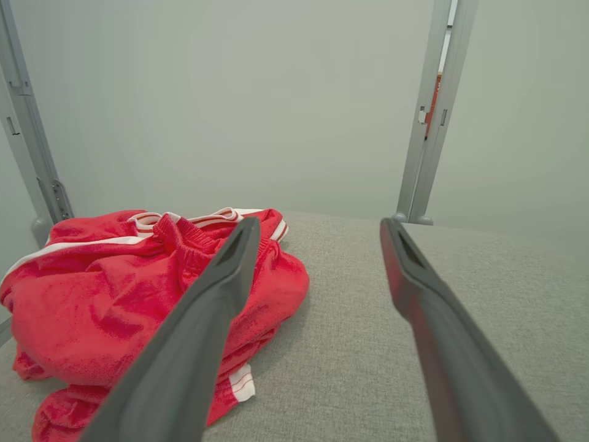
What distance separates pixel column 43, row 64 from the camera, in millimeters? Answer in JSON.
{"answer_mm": 741}

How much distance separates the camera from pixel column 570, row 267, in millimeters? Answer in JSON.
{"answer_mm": 348}

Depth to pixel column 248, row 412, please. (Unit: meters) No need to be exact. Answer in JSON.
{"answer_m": 0.21}

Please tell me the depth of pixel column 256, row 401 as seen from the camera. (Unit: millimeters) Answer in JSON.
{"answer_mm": 214}

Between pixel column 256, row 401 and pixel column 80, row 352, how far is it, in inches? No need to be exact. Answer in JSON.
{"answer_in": 5}

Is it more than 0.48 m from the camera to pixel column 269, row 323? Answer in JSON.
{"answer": false}

